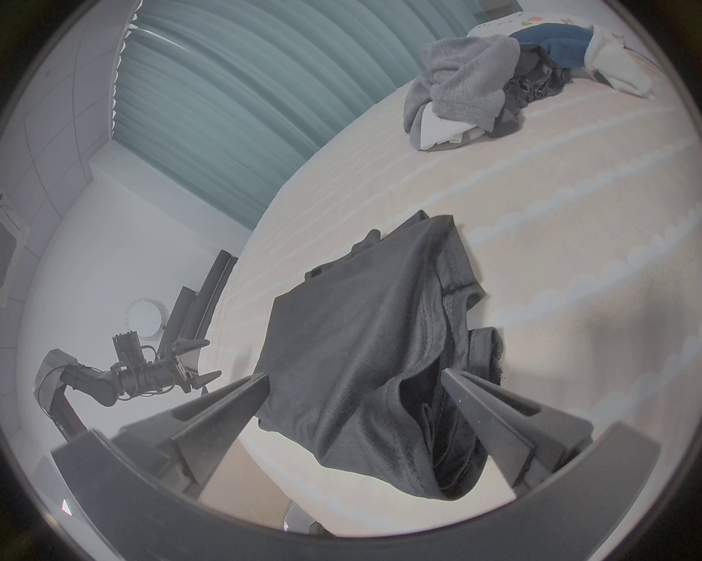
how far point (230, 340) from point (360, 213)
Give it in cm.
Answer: Roughly 51.5 cm.
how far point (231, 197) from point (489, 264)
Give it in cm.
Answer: Roughly 257.6 cm.
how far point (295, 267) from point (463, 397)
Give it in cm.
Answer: Roughly 36.7 cm.
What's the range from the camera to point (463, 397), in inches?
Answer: 2.7 in.
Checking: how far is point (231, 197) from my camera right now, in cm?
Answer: Around 194.3 cm.
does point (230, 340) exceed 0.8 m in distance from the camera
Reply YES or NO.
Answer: NO
